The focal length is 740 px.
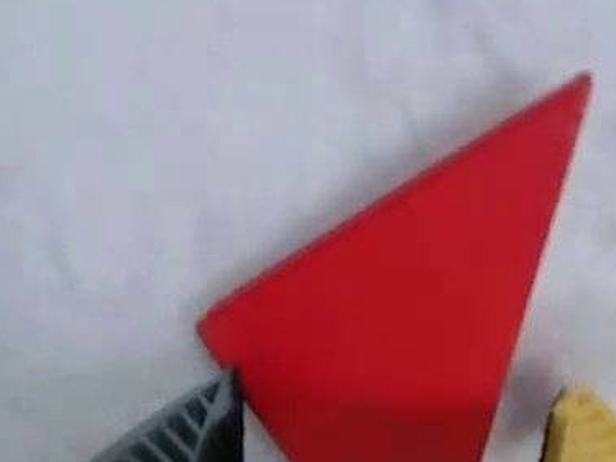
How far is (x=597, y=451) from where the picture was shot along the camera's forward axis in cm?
10.2

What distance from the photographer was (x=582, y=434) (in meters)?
0.105

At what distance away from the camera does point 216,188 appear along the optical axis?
0.120 m

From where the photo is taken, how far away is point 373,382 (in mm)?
116

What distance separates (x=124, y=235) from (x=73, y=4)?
0.037m

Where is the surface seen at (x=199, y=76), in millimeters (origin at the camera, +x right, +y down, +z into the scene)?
(-17, -24, 117)

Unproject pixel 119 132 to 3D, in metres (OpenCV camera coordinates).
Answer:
(-0.030, -0.016, 0.119)

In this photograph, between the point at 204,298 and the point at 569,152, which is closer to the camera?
the point at 569,152

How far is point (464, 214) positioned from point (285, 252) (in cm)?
3.0

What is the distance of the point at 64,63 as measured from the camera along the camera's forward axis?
11.8 cm

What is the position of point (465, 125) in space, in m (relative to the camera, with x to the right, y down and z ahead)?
(0.024, -0.016, 0.115)

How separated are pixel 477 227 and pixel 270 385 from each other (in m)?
0.041

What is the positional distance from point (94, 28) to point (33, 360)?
5.8 centimetres

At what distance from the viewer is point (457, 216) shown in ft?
0.352

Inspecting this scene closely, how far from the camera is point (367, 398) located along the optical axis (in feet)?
0.382

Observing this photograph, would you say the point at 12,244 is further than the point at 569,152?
Yes

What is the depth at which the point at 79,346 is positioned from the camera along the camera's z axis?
12.8 centimetres

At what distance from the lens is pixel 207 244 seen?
0.122 m

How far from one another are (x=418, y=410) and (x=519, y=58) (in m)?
0.055
